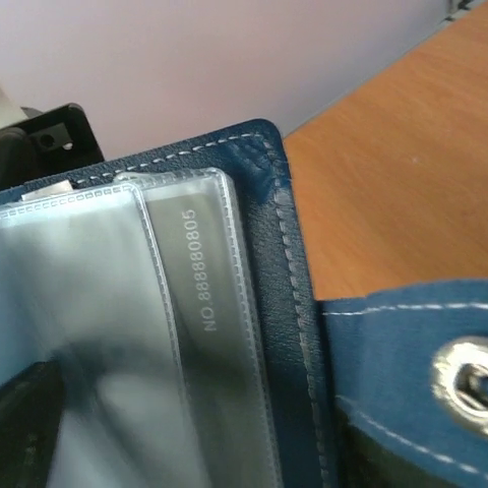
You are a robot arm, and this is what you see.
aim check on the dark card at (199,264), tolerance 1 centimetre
no
